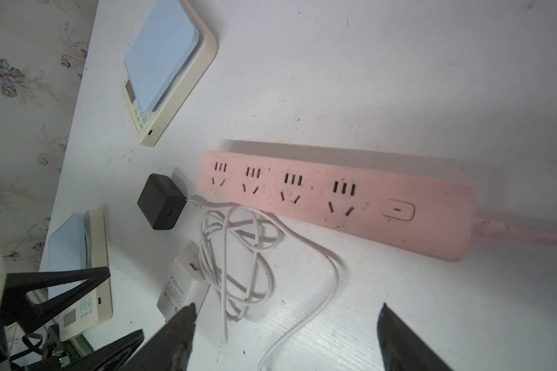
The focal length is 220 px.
1. 5 inches forward along the gripper axis — would that still leave it short of the pink power strip at x=337, y=200? Return a boolean.
False
